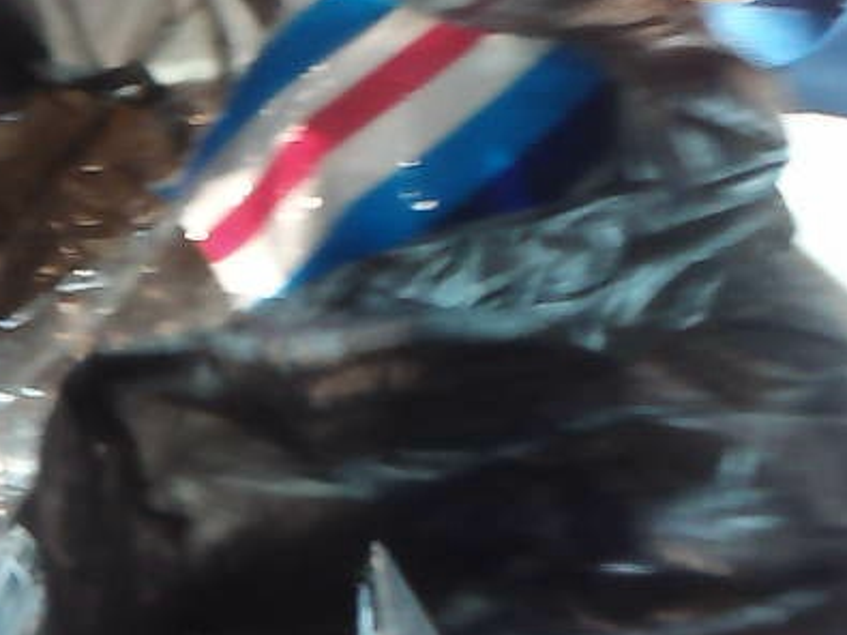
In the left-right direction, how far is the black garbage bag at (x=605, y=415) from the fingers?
Right by 5.2 centimeters
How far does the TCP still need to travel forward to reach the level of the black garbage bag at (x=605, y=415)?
3.8 centimeters
